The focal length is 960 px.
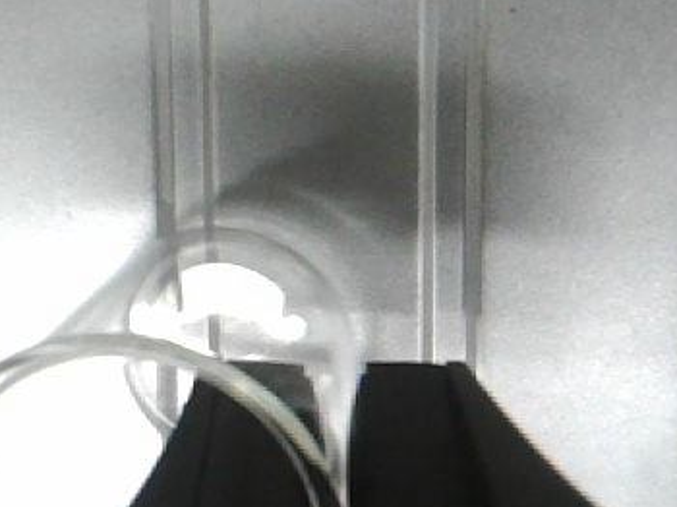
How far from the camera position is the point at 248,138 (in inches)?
6.23

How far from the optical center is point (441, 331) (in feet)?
0.54

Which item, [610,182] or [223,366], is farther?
[610,182]

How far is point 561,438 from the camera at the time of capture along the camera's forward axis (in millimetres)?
165

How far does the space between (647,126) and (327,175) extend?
0.172 ft

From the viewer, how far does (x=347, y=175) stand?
0.16 m

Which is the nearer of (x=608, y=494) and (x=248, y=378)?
(x=248, y=378)

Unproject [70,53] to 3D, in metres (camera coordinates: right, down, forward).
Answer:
(-0.044, -0.033, 0.157)

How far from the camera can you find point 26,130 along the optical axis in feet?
0.52

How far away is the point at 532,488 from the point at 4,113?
0.368 ft

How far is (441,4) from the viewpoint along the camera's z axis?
153 millimetres

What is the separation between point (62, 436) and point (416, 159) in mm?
79

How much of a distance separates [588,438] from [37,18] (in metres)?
0.12

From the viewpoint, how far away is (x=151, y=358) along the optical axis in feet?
0.55

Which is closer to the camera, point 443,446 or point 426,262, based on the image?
point 443,446

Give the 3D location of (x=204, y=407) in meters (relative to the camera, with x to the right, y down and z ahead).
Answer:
(-0.014, 0.016, 0.102)

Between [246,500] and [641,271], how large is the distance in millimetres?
95

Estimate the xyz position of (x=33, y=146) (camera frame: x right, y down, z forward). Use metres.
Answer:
(-0.051, -0.018, 0.160)

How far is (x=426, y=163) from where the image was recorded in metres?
0.16

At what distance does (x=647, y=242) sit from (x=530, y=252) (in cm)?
1.9

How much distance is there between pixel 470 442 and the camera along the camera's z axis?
0.306 ft
